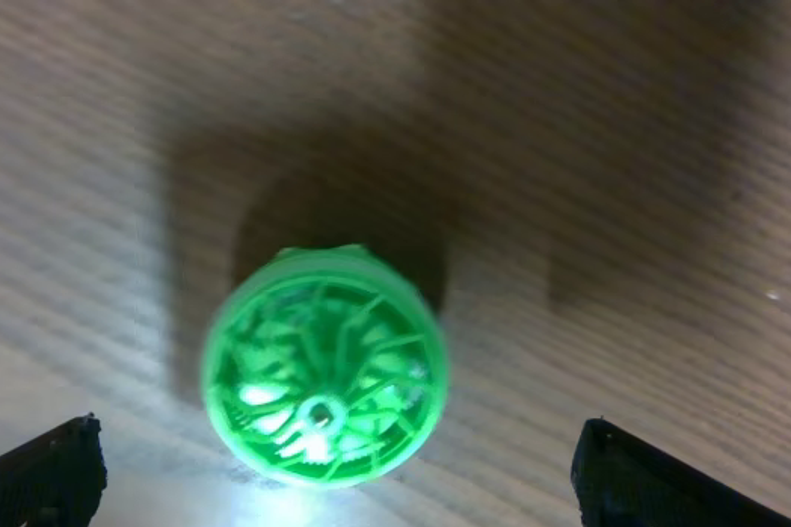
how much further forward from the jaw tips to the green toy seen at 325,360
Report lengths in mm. 8 millimeters
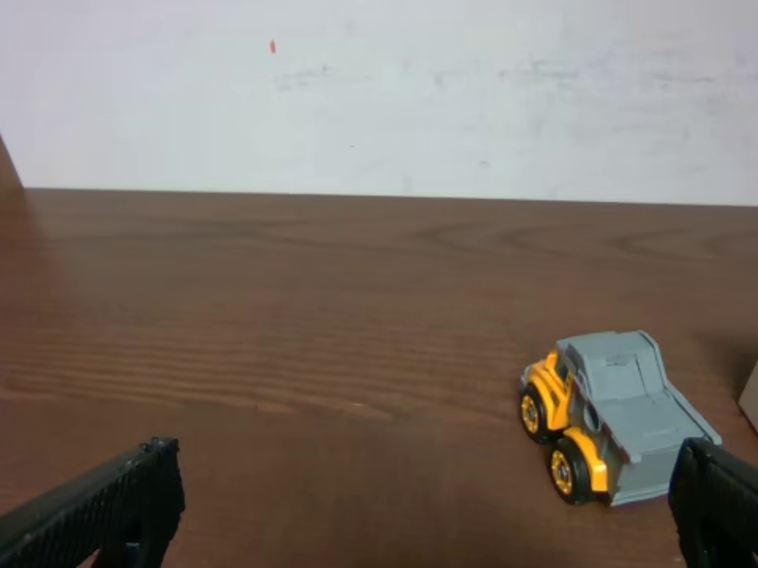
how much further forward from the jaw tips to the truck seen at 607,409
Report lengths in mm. 124 millimeters
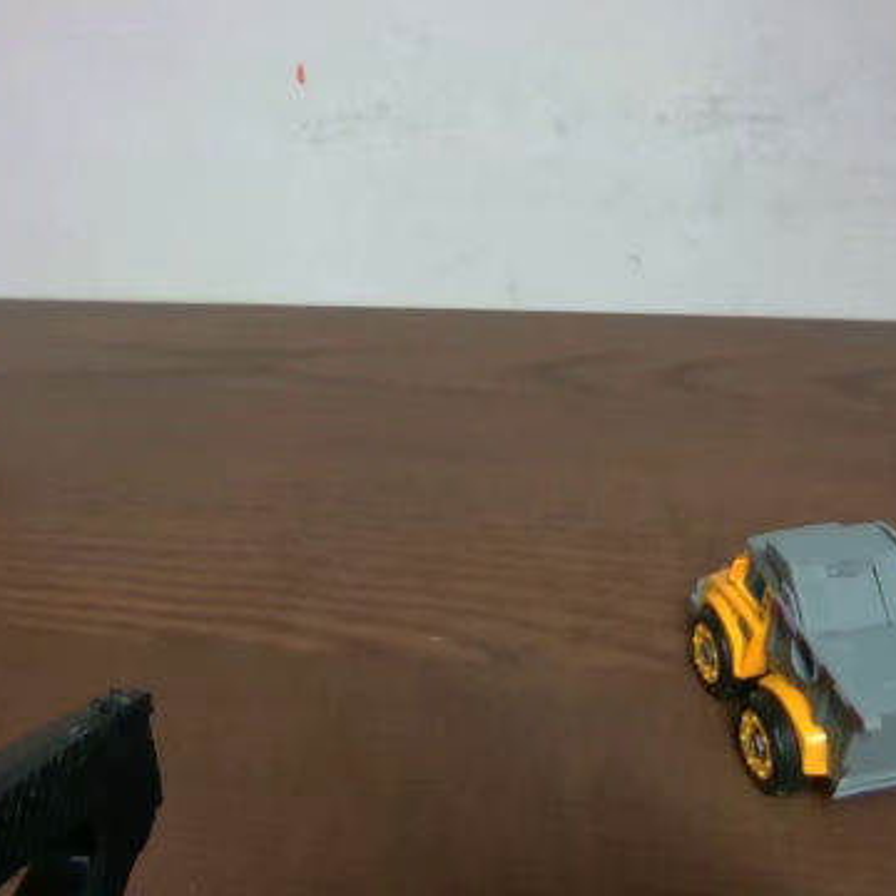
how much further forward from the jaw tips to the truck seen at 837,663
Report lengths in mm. 118 millimeters
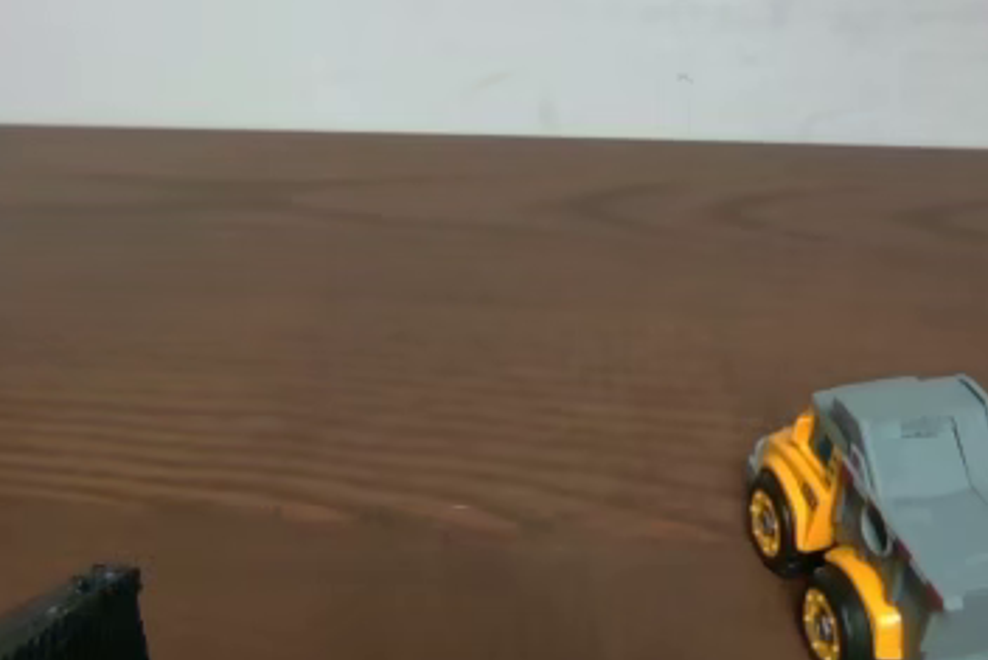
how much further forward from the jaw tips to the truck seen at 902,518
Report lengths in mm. 123 millimeters
